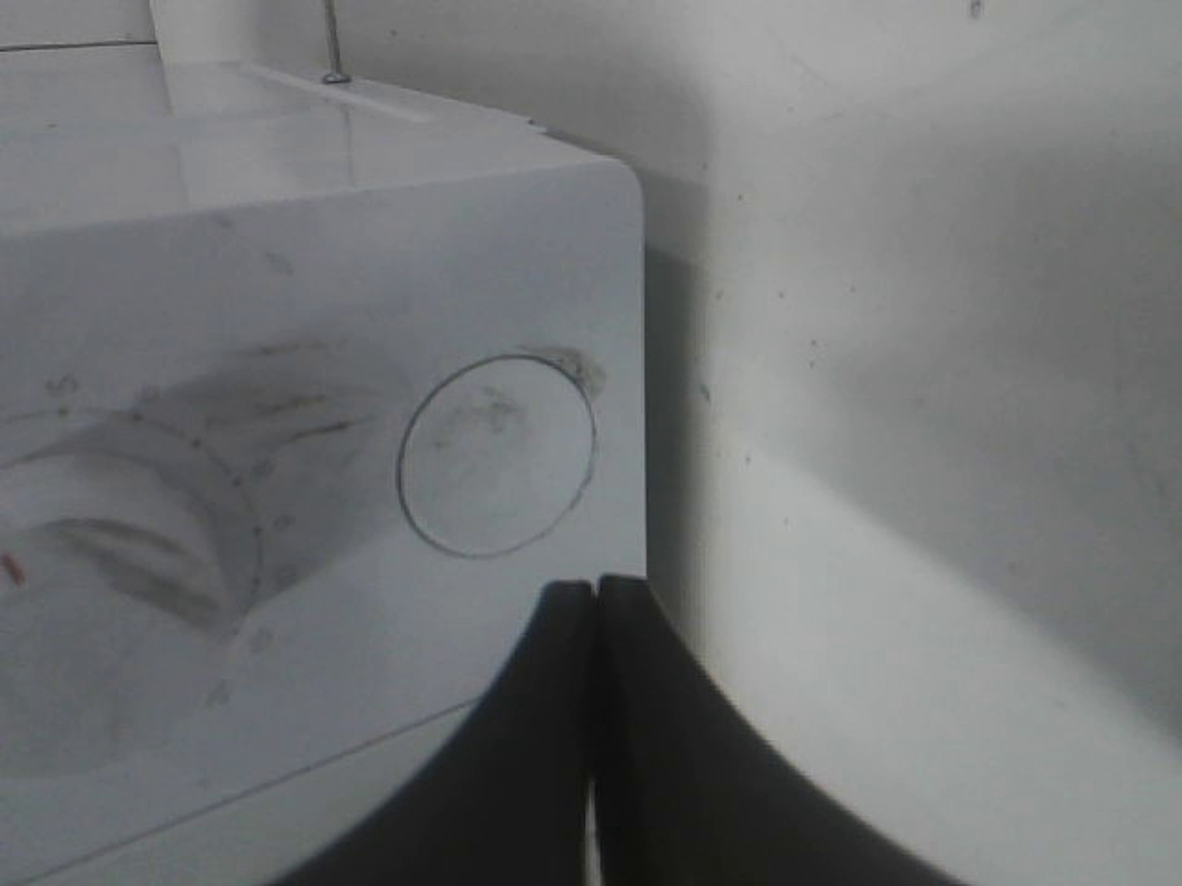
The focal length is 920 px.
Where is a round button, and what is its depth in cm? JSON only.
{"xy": [497, 456], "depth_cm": 15.3}
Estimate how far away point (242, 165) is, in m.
0.147
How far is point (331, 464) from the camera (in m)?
0.139
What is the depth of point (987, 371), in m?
0.119
